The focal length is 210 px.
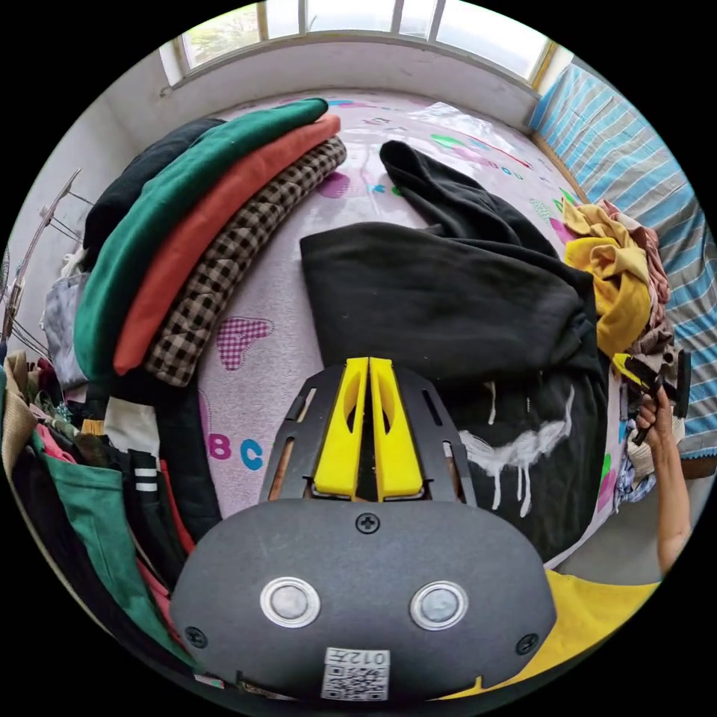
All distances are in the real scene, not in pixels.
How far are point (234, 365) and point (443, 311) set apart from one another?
0.971ft

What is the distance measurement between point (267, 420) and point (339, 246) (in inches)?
9.93

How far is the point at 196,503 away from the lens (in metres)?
0.209

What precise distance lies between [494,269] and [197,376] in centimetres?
47.1

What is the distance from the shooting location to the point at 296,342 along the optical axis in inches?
10.87

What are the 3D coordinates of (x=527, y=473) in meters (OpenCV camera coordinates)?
(0.274, 0.178, 0.257)

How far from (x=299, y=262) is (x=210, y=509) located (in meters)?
0.400

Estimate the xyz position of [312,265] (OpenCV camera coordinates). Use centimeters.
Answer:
(-6.9, -13.8, 26.7)

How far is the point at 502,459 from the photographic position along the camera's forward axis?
26.0cm

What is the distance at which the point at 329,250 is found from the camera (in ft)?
0.861

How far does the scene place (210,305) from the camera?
0.224 metres

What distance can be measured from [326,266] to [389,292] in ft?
0.301

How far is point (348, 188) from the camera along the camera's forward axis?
0.337 m

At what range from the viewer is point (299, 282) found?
0.953ft

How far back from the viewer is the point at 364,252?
10.13 inches

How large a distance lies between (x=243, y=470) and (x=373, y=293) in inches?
11.67

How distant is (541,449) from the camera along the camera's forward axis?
0.877 ft

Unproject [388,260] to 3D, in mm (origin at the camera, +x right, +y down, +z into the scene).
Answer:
(34, -139, 258)
